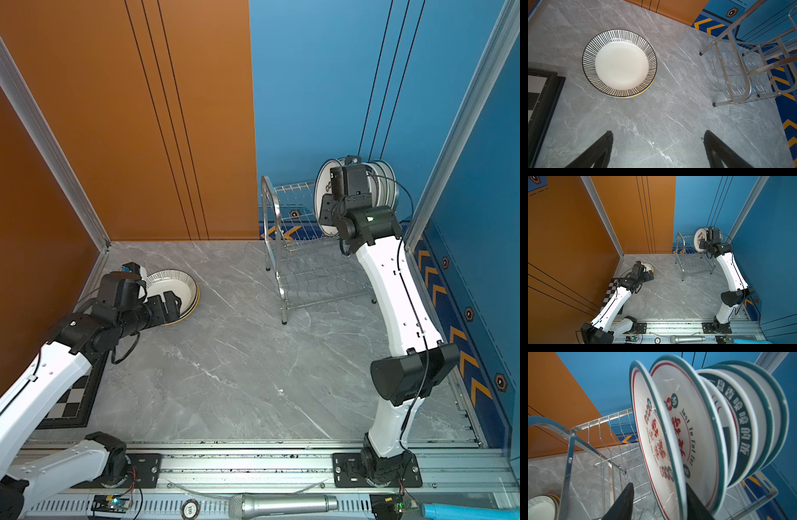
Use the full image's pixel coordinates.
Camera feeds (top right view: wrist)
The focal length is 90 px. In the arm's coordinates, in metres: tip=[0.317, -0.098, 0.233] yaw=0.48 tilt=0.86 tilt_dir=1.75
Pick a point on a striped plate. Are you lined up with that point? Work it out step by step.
Striped plate: at (621, 64)
Going straight down, the gripper lands at: (637, 123)
Error right in the picture ≈ -0.067 m
Error up in the picture ≈ 0.179 m
Picture right, in the arm's axes = (cos(yaw), sin(yaw)) = (cos(0.48), sin(0.48)) = (0.887, 0.462)
Picture up, in the arm's axes = (-sin(yaw), cos(yaw)) = (-0.462, 0.887)
Move = error right × picture right + error up × picture up = -0.067 × (0.887, 0.462) + 0.179 × (-0.462, 0.887) = (-0.142, 0.128) m
Goal = tip + move = (0.317, -0.098) + (-0.142, 0.128) = (0.175, 0.030) m
Length of the move = √((-0.142)² + 0.128²) = 0.191 m
Lined up (within 0.02 m)? 0.191 ≥ 0.02, so no
